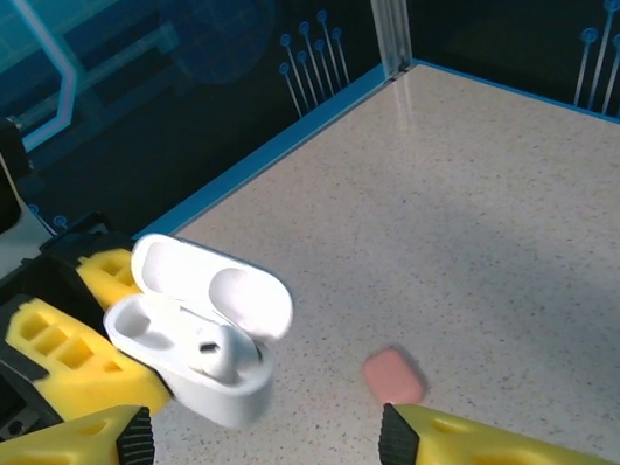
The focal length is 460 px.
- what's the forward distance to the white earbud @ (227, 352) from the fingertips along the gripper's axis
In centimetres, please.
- Roughly 3.4 cm ahead of the tips.
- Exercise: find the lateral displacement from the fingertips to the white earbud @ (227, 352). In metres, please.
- Probably 0.010 m to the left.
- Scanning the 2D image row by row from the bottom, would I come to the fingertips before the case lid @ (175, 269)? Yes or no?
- Yes.
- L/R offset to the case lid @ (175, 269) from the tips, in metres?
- For the case lid @ (175, 269): 0.029 m to the left.
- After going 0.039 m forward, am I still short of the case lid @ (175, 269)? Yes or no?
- Yes.
